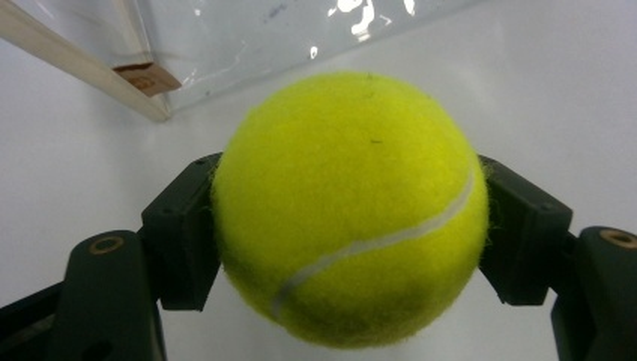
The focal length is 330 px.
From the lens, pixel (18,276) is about 7.9in away.
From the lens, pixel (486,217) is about 3.0in away.
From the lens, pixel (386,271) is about 2.5in away.
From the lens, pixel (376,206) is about 2.6in away.
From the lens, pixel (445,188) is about 2.7in away.
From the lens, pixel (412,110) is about 2.9in away.
